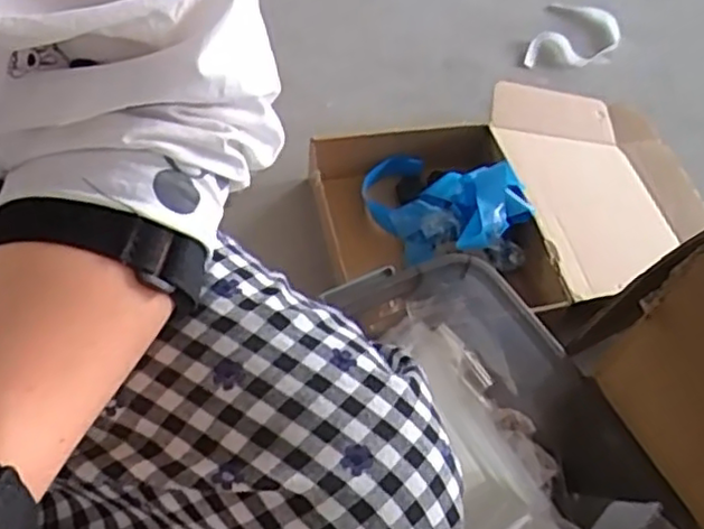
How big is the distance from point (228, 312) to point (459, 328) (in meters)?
0.561

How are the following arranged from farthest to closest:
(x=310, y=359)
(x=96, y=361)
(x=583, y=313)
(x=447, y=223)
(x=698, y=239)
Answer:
(x=447, y=223) → (x=583, y=313) → (x=698, y=239) → (x=310, y=359) → (x=96, y=361)

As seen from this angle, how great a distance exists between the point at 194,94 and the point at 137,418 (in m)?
0.121

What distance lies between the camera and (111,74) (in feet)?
0.825

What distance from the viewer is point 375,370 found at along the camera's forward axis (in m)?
0.291

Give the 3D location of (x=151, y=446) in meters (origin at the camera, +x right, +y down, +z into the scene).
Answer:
(-0.075, 0.068, 0.279)

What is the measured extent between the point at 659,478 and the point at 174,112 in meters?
0.566

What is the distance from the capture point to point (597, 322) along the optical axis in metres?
0.708

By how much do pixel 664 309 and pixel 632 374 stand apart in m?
0.082

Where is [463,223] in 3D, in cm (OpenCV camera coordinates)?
(14.9, -5.4, 98.9)

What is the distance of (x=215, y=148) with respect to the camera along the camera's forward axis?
0.271 metres

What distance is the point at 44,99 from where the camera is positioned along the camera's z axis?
260 millimetres

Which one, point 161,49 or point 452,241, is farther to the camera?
point 452,241

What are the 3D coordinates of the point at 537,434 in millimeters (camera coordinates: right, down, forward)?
(198, 181, 786)

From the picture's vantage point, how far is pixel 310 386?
0.279 m

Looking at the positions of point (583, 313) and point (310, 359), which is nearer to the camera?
point (310, 359)

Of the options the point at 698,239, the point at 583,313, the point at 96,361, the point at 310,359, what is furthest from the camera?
the point at 583,313

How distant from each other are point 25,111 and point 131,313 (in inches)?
3.23

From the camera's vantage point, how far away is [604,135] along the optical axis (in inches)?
47.74

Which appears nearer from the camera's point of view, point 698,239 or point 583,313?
point 698,239

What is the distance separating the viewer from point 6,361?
0.231 meters

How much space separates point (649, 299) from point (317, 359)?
1.352 feet

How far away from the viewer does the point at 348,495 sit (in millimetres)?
261
